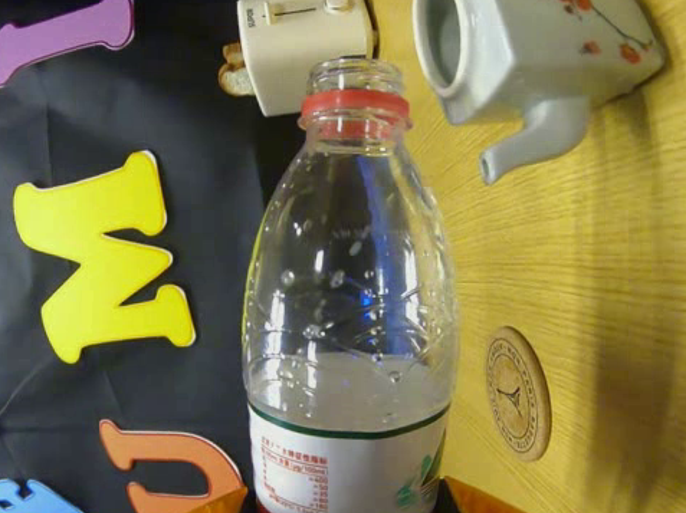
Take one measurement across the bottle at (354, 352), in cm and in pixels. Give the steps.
Real span ≈ 5.1 cm
Endpoints: (243, 352), (456, 352)
Apparent span = 456 - 243 = 213 px
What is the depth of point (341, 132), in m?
0.10
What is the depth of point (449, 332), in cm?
10.9
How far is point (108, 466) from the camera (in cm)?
72.4
